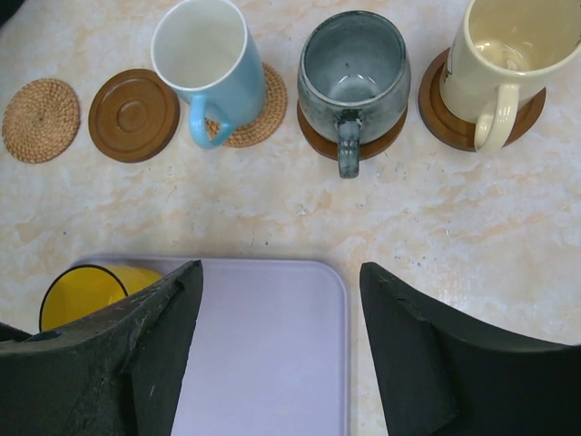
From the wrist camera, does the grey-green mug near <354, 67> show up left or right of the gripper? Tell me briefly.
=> My answer: right.
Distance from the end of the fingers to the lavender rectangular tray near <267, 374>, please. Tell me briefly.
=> Looks like 229 mm.
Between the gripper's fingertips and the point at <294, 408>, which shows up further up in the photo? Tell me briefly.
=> The gripper's fingertips are further up in the photo.
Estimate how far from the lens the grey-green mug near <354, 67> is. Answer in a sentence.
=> The camera is 343 mm from the grey-green mug near <354, 67>.
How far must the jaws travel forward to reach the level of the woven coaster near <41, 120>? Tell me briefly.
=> About 291 mm, forward only.
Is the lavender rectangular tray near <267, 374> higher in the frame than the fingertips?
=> No.
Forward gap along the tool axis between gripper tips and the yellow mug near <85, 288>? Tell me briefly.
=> Approximately 79 mm.
